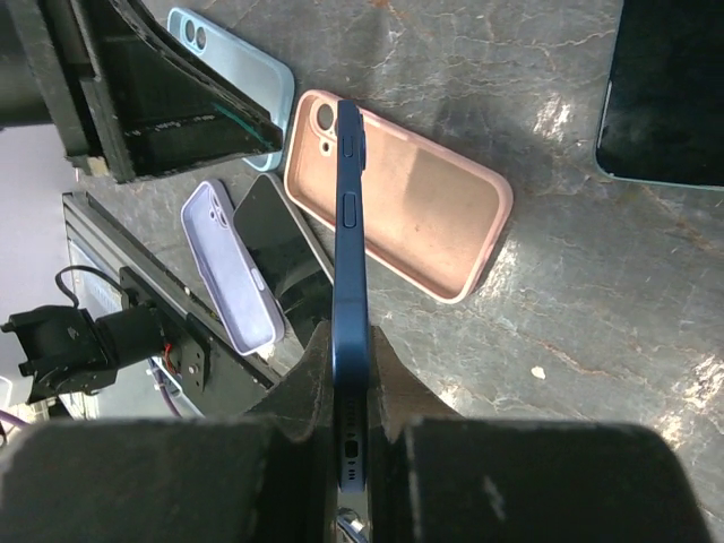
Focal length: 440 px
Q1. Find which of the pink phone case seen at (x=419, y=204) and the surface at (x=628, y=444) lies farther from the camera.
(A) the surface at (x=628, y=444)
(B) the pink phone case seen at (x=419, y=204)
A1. B

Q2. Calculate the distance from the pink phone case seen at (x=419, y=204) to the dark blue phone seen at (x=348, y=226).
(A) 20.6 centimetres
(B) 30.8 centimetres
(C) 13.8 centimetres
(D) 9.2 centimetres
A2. C

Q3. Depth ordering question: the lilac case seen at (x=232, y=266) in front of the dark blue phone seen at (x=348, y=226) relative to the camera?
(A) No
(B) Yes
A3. A

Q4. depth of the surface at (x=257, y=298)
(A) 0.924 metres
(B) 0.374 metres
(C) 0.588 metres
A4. B

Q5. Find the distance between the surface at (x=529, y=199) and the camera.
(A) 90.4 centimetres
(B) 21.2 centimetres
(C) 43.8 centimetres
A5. B

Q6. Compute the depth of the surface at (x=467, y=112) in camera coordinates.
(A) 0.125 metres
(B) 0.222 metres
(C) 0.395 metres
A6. B

